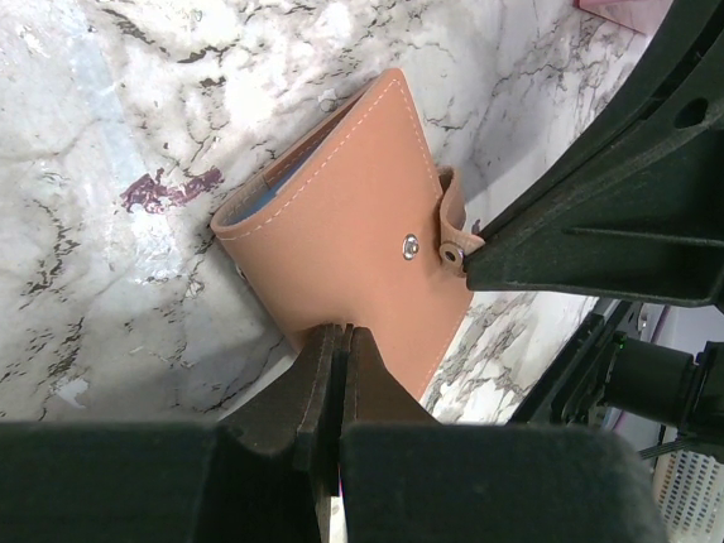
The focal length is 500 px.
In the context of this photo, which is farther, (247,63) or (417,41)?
(417,41)

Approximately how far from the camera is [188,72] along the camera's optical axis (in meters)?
0.114

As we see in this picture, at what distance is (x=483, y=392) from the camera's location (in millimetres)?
268

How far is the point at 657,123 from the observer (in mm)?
140

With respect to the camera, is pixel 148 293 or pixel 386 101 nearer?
pixel 148 293

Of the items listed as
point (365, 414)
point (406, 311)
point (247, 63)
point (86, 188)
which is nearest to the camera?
point (365, 414)

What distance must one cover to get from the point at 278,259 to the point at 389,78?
6.1cm

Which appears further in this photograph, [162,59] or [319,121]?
[319,121]

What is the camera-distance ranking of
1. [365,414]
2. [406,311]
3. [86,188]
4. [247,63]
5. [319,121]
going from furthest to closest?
[406,311], [319,121], [247,63], [86,188], [365,414]

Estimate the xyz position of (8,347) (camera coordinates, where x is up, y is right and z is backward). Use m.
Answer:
(-0.015, -0.070, -0.098)

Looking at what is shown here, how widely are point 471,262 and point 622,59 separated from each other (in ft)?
0.809

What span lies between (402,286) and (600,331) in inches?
11.86

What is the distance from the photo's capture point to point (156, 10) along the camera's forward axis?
0.348ft

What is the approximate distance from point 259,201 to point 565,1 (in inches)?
8.24

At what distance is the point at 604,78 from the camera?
12.09 inches

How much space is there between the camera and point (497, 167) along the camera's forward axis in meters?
0.229

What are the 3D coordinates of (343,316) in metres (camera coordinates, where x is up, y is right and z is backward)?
(-0.013, -0.006, -0.145)

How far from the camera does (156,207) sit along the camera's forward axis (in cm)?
11.5

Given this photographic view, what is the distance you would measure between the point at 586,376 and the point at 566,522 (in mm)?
391

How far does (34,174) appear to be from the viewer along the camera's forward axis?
9.6 cm

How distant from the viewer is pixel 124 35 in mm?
102

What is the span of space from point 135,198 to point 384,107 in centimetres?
7.0

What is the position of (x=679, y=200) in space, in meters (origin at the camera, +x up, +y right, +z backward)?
(0.022, 0.099, -0.153)
